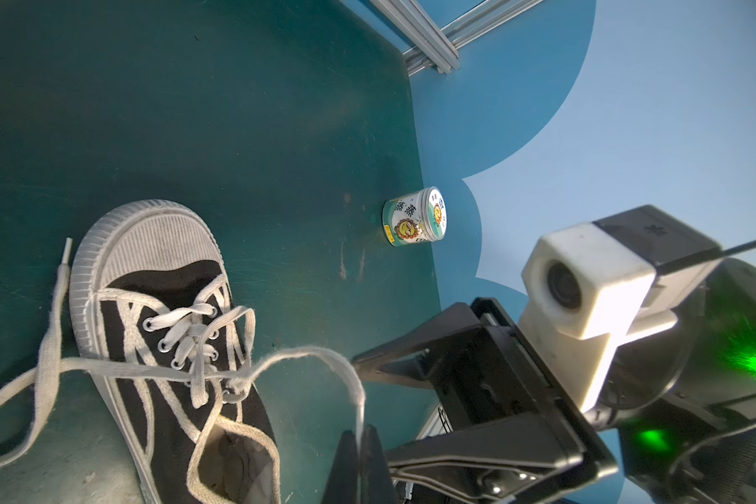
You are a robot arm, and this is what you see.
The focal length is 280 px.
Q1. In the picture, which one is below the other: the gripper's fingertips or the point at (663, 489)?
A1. In the picture, the point at (663, 489) is below the gripper's fingertips.

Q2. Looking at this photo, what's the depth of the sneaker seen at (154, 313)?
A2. I'd say 18.5cm.

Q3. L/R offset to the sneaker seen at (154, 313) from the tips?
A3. Should be 13.1cm left.

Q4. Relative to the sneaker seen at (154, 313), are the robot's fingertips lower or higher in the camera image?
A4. The robot's fingertips are lower in the camera image.

